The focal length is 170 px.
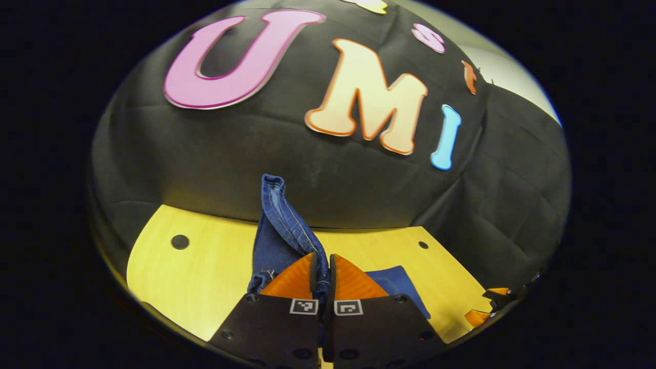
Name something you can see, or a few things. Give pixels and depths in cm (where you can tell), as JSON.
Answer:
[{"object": "black cloth wall", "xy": [205, 154], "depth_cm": 28.3}, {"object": "jeans", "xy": [280, 231]}]

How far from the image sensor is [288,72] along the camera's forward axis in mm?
236

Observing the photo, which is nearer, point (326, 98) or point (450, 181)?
point (326, 98)

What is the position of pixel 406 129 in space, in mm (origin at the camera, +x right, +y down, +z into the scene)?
(214, -179, 386)

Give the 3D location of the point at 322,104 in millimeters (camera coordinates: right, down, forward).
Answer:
(-12, -190, 295)

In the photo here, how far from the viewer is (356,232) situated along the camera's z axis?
0.545 meters

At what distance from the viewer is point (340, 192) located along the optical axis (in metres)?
0.429

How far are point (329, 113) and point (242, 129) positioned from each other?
0.183 m

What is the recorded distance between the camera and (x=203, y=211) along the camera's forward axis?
374 mm

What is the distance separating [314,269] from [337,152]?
0.305 m

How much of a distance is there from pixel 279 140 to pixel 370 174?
0.252 meters

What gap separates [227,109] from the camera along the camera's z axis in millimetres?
244

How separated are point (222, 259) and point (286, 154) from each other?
12.62 inches

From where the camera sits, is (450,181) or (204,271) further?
(450,181)

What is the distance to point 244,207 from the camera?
0.391m

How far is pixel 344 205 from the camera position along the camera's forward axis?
1.523 feet

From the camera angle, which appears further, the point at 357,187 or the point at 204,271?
the point at 357,187

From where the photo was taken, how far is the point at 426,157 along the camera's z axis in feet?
1.507
